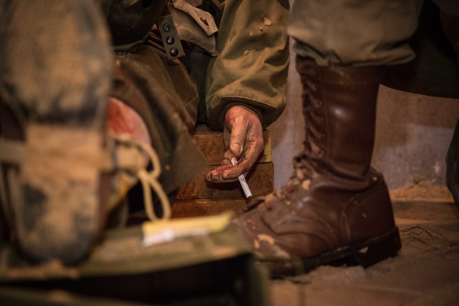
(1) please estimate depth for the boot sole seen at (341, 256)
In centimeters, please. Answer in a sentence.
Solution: The camera is separated from the boot sole seen at (341, 256) by 90.2 centimeters.
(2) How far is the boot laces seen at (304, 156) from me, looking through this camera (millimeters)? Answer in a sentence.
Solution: In this image, the depth of the boot laces seen at (304, 156) is roughly 944 millimeters.
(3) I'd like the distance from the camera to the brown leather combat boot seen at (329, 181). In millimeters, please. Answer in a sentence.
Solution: Seen from the camera, the brown leather combat boot seen at (329, 181) lies at a depth of 894 millimeters.
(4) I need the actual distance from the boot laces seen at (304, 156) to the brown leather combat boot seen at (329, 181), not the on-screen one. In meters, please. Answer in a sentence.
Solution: The Euclidean distance from the boot laces seen at (304, 156) to the brown leather combat boot seen at (329, 181) measures 0.069 meters.
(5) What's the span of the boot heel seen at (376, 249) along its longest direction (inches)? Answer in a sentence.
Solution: Based on the photo, the length of the boot heel seen at (376, 249) is estimated at 3.5 inches.
